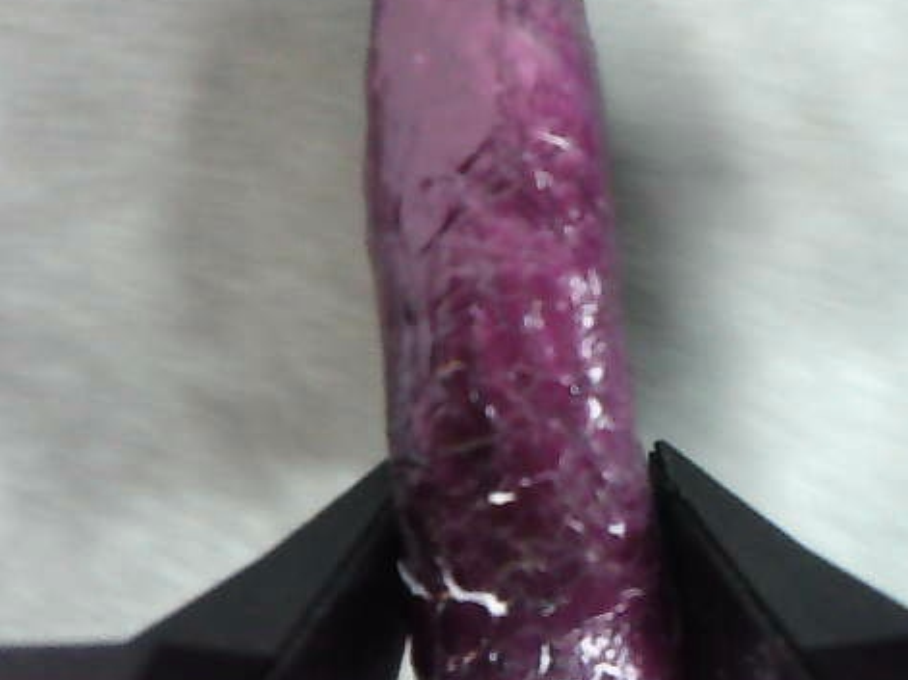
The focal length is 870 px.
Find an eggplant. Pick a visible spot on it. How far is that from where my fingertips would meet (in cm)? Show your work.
Where the fingertips would meet: at (536, 472), depth ≈ 13.3 cm
Eggplant: at (496, 314), depth ≈ 9.1 cm
Ahead = object depth - fingertip depth = 9.1 - 13.3 = -4.2 cm
Right of the fingertips ≈ -0.4 cm
Down from the fingertips ≈ -2.5 cm
Total distance = √(ahead² + right² + down²) = √((-4.2)² + (-0.4)² + (-2.5)²) = 4.9 cm
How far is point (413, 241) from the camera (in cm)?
9.4
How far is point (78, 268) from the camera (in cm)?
13.4
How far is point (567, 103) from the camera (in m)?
0.094
